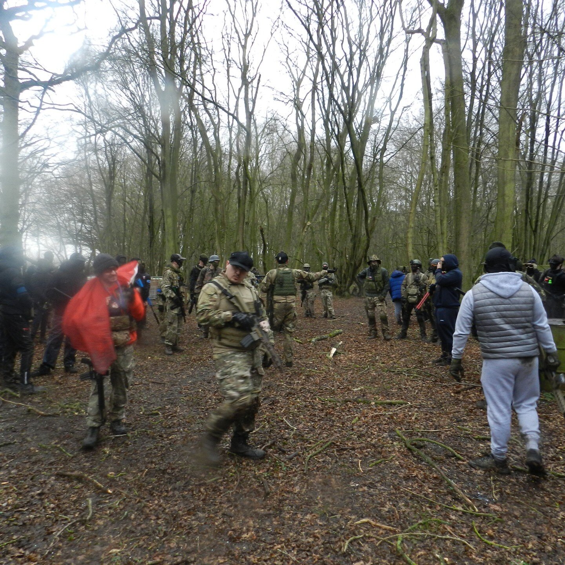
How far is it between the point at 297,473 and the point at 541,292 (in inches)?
242

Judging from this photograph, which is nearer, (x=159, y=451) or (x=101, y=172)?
(x=159, y=451)

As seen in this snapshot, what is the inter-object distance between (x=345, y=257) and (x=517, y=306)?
18.4m

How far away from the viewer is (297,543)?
2.91 meters

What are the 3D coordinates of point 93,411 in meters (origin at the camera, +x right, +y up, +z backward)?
(-2.06, -1.40, -4.36)

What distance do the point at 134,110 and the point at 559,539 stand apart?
664 inches

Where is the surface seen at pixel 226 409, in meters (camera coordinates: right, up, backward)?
(-0.52, -1.19, -3.78)

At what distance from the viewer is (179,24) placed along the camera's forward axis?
13586 millimetres

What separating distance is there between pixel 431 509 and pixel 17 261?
6348mm

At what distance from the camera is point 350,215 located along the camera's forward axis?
19.0 meters

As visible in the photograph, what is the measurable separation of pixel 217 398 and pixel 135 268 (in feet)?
8.54

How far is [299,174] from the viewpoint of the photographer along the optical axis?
2905cm

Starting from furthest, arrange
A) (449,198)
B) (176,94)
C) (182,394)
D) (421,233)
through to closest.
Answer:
(421,233) → (449,198) → (176,94) → (182,394)

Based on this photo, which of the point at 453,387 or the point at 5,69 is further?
the point at 5,69

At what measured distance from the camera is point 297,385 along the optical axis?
6871 mm

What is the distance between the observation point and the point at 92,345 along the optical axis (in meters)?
4.16

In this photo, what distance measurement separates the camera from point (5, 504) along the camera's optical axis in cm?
337

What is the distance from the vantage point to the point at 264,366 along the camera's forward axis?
4.77 m

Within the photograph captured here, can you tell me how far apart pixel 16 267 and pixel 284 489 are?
17.1 feet

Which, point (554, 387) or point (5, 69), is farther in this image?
point (5, 69)

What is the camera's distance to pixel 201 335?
450 inches

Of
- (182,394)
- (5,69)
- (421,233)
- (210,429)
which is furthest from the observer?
(421,233)

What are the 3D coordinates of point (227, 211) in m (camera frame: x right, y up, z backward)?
(-3.38, 4.38, -24.81)
